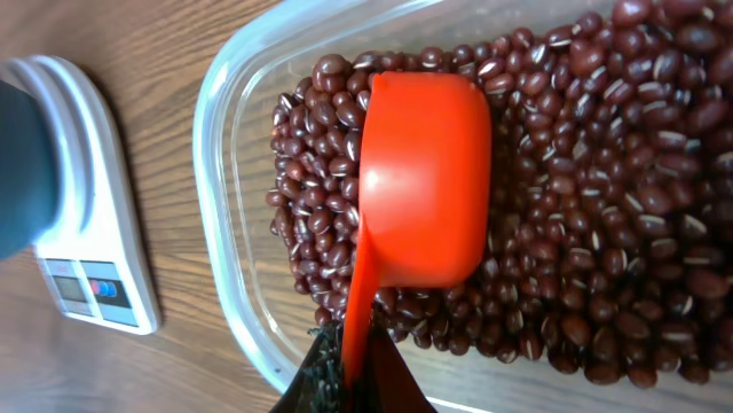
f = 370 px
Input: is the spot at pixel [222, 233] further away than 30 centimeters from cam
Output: Nope
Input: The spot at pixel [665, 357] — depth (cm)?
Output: Somewhere near 8.6 centimeters.
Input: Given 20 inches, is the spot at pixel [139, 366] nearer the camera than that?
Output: Yep
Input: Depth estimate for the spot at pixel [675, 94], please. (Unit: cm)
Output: It's 8.5 centimeters away.
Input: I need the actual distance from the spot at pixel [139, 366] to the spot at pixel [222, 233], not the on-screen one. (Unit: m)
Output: It's about 0.290 meters.
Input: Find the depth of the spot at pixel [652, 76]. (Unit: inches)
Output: It's roughly 3.4 inches from the lens.
